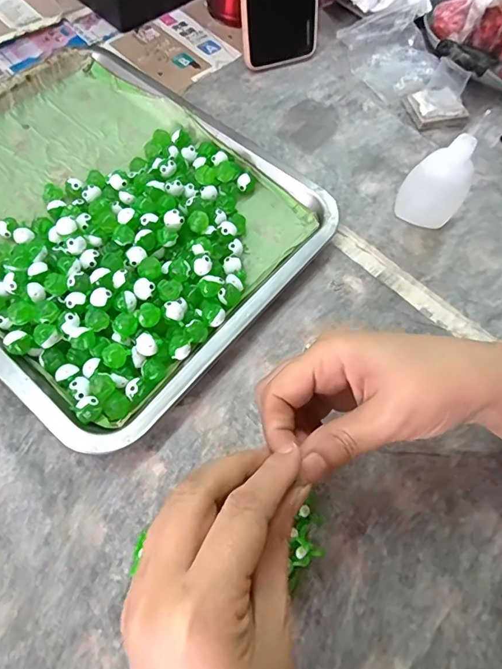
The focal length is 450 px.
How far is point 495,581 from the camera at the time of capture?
269 millimetres

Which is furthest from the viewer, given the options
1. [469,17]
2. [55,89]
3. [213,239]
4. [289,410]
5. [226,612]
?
[469,17]

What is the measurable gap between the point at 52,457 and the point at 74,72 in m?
0.351

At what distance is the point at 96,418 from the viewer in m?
0.271

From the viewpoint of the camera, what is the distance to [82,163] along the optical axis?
0.366 meters

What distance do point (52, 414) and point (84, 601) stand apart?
0.101 m

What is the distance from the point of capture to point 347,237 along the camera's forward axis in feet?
1.191

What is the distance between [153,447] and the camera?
28.2 centimetres

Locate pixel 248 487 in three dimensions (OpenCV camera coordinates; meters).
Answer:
(-0.002, 0.060, 0.185)

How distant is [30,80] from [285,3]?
24.6 centimetres

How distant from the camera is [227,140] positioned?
369mm

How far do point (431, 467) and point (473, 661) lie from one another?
0.096 meters

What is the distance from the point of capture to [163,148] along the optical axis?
36.8 centimetres

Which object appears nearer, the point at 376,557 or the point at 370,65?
the point at 376,557

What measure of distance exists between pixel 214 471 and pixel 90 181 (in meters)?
0.260

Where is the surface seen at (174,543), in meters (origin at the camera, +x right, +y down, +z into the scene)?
(-0.030, 0.078, 0.174)

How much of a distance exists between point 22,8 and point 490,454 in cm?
59.3

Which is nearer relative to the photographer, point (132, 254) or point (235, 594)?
point (235, 594)

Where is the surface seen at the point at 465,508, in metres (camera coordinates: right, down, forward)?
(0.126, 0.102, 0.287)

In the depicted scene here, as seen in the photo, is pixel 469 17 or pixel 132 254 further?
pixel 469 17

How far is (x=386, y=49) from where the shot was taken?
0.449 metres

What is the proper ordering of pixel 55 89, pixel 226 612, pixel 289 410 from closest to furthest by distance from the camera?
1. pixel 226 612
2. pixel 289 410
3. pixel 55 89

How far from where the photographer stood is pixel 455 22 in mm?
435
